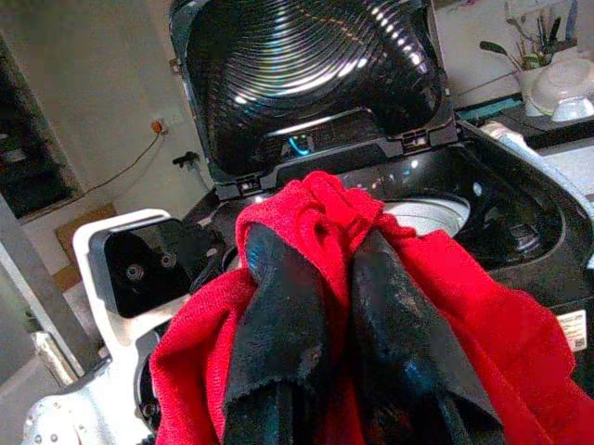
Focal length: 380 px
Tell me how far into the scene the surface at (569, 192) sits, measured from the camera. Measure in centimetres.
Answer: 41.2 centimetres
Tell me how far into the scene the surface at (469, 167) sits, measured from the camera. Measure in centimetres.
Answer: 61.5 centimetres
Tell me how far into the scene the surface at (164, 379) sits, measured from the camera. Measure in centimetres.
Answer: 7.8 centimetres
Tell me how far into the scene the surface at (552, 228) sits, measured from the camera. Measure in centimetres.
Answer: 37.3 centimetres
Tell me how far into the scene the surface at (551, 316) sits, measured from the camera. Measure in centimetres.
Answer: 10.1 centimetres
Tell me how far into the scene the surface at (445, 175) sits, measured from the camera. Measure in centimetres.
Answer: 67.4 centimetres
